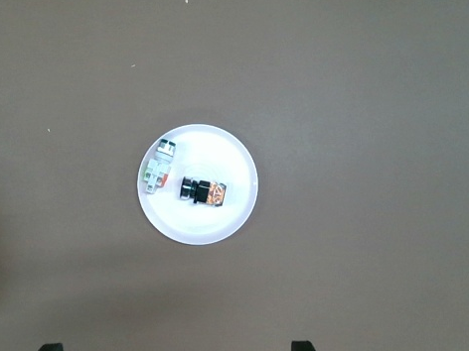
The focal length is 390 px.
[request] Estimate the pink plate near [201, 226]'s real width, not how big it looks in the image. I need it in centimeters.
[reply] 18.4cm
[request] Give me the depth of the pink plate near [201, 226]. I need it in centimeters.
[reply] 61.0cm
